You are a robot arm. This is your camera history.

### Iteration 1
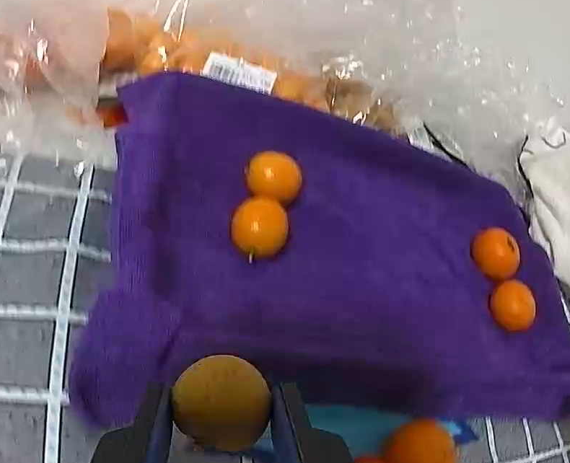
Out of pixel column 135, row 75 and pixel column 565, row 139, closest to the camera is pixel column 135, row 75.
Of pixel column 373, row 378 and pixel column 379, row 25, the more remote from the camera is pixel column 379, row 25.
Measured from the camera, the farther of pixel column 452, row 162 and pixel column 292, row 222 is pixel column 452, row 162.

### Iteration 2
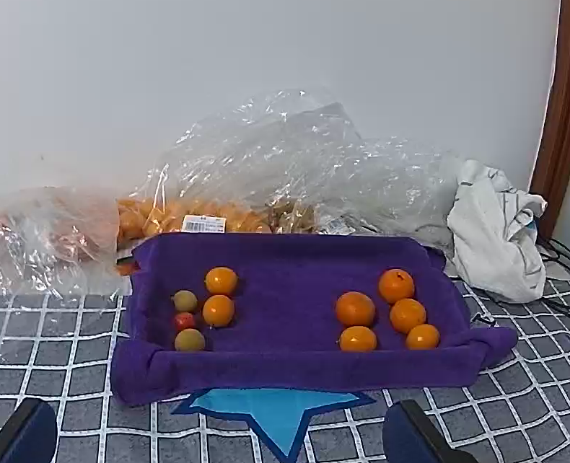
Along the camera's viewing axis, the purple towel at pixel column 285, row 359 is 15 inches out.
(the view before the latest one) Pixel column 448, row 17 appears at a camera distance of 16 inches.
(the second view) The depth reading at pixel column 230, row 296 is 19 inches.
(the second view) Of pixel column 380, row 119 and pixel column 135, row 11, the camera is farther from pixel column 380, row 119.
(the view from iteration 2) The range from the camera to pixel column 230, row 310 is 17 inches.
